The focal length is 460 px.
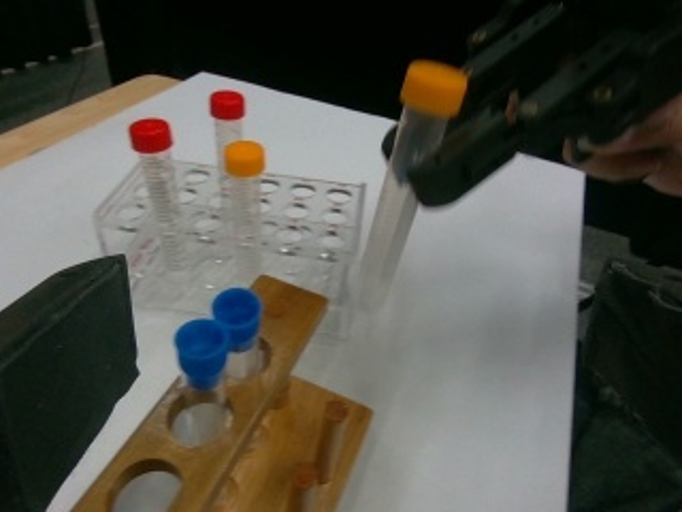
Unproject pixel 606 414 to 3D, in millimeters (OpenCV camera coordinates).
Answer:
(190, 115, 342)

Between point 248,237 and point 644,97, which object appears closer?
point 644,97

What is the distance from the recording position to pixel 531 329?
0.33 m

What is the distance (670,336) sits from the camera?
7.4 cm

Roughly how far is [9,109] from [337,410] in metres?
2.20

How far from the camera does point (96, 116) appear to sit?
0.54 m

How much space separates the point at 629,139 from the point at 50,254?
366 millimetres

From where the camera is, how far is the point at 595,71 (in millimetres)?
163

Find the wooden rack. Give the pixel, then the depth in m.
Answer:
(290, 427), 0.234 m

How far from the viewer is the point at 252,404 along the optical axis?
165 millimetres

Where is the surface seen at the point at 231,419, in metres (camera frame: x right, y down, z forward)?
(-0.039, 0.057, 0.161)

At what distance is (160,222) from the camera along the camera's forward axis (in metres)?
0.26

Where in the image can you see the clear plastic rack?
(290,218)

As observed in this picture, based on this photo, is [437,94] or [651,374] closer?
[651,374]

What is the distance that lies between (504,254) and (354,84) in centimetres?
76.7

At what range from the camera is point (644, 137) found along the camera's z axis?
0.19 metres

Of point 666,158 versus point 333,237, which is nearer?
point 666,158

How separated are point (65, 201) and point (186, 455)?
32.2 centimetres

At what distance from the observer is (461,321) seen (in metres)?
0.33
